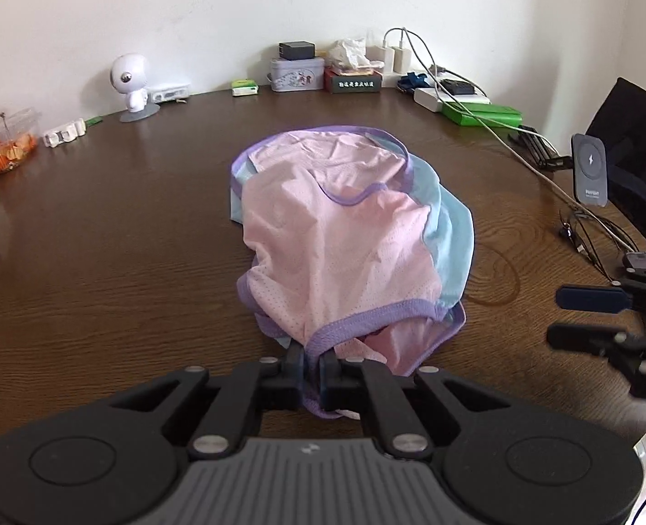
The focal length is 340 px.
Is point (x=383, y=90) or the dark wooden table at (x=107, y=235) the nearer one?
The dark wooden table at (x=107, y=235)
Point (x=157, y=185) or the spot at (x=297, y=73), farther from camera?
The spot at (x=297, y=73)
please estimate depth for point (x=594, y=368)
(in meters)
Roughly 0.202 metres
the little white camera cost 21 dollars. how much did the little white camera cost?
it cost 21 dollars.
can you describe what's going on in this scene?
a black robot gripper is at the edge of a brown table, with a crumpled pink and light blue garment with purple trim right at its jaws. along the back there's a small white camera, some boxes, tissues and a green case, with cables and a power bank off to the right.
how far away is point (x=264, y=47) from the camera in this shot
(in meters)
Roughly 0.593 metres
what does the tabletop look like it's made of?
dark brown wood
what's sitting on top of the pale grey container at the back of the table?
a small black box
